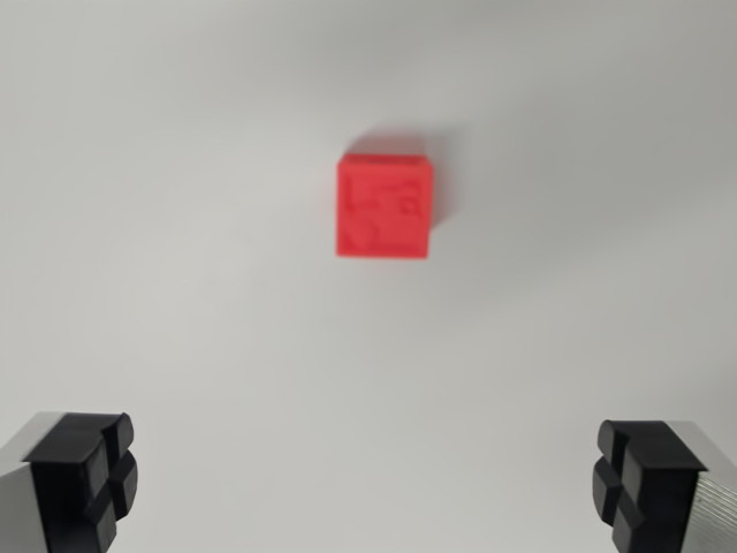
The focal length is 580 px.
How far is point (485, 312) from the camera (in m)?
0.402
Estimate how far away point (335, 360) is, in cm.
41.5
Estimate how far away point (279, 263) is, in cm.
39.5
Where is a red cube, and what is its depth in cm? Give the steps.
Position in the image: (385, 190)
Edge pixels: (337, 206), (431, 206)
Apparent size = 431 - 337 = 94 px
Actual size ≈ 5.3 cm
Distance = focal length * actual size / apparent size = 580 * 5.3 / 94 = 32.7 cm
